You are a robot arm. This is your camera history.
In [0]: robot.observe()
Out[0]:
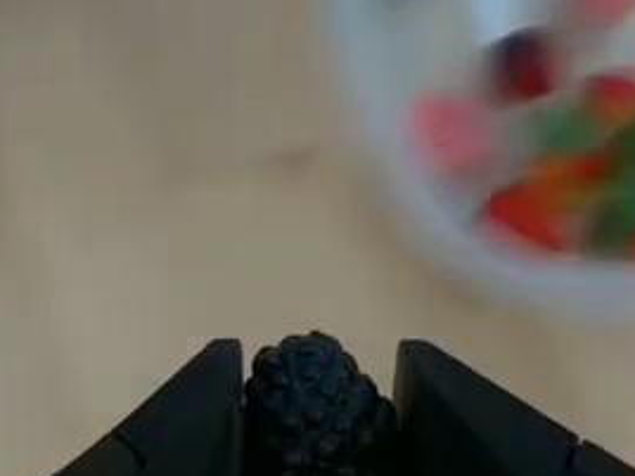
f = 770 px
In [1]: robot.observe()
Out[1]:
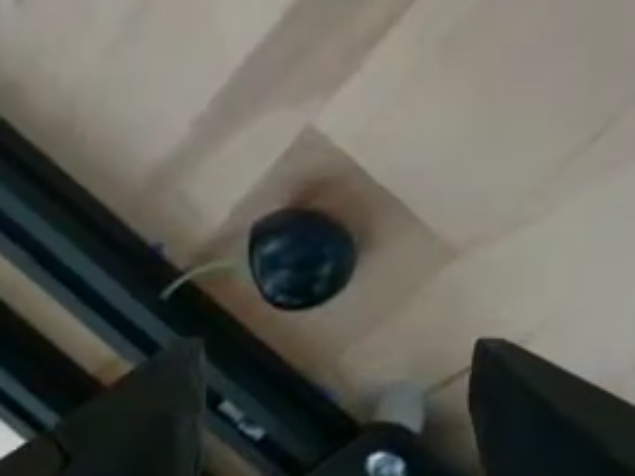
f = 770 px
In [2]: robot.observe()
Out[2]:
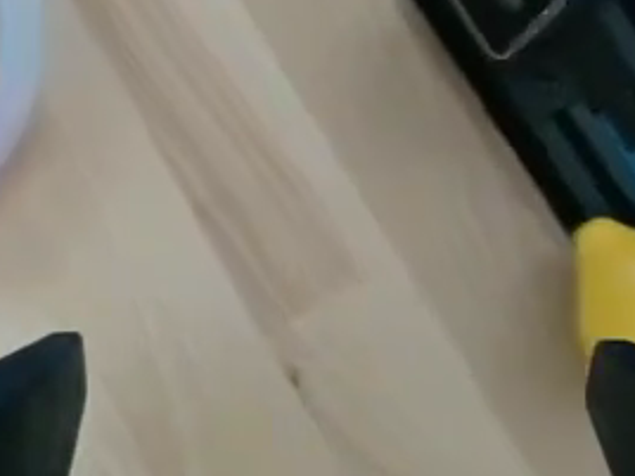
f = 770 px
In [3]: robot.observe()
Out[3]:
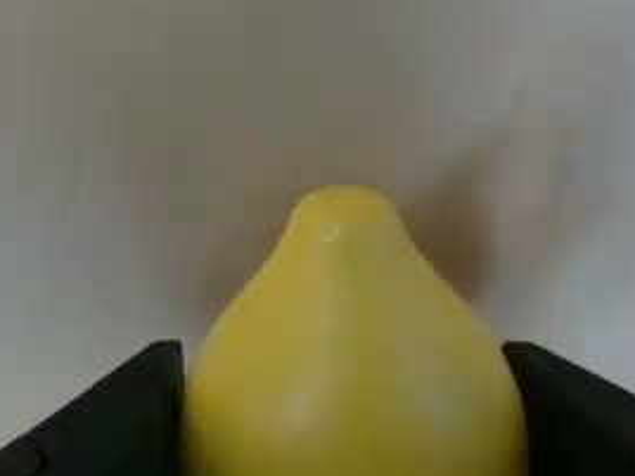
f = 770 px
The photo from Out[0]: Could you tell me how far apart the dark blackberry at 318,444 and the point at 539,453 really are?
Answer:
Approximately 3 cm
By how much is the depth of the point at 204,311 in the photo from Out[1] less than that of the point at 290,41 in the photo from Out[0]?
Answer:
9 cm
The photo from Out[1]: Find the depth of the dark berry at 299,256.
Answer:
Approximately 16 cm
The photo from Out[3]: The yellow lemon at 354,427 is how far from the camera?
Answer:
Approximately 8 cm
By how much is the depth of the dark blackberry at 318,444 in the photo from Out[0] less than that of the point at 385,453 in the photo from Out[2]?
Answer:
12 cm
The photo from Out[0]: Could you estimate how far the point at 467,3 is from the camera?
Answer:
Approximately 28 cm
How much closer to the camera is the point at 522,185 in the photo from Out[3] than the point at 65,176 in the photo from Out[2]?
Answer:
13 cm
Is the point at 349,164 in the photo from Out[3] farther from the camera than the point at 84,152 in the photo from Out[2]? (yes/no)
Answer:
No
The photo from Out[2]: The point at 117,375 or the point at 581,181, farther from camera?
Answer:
The point at 581,181
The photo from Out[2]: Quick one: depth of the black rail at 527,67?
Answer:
Approximately 24 cm
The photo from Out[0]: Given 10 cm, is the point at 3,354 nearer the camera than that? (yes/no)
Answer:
No
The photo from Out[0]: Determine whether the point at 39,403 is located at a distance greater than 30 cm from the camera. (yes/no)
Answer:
No
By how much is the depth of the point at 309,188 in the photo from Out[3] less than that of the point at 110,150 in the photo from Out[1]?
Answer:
8 cm
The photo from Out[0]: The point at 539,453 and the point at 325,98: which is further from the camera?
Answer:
The point at 325,98
